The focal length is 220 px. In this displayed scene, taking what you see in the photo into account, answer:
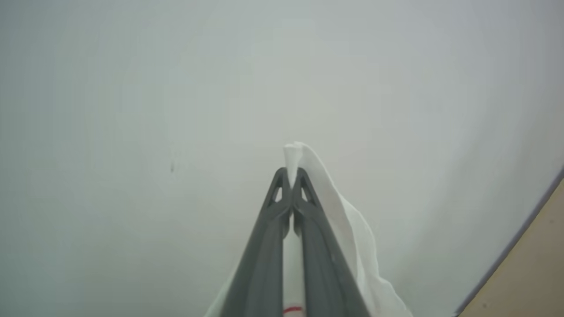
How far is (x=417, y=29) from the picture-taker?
383 millimetres

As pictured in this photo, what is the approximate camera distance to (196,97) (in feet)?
0.94

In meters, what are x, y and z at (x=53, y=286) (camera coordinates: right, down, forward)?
(-0.328, 0.172, 0.284)

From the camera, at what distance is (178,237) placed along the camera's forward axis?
33.5 cm

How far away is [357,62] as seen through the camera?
35.9cm

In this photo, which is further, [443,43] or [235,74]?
[443,43]

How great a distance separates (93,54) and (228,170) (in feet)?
0.69

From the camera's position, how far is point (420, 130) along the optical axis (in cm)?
47.0

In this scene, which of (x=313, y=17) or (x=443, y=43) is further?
(x=443, y=43)

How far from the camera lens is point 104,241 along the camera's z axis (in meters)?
0.29

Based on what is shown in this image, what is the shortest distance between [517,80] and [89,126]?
0.89 metres

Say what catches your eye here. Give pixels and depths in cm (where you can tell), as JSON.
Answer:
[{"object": "tan strip", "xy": [528, 273]}, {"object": "garment", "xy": [348, 220]}, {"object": "plain pale wall", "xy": [176, 88], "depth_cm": 27.6}]

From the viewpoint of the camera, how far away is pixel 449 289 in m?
0.78

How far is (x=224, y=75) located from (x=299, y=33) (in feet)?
0.42

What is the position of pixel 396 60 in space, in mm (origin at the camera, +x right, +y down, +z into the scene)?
(210, -196, 387)

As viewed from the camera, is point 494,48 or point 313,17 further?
point 494,48

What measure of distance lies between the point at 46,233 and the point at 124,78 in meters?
0.23

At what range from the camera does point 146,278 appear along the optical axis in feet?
1.10
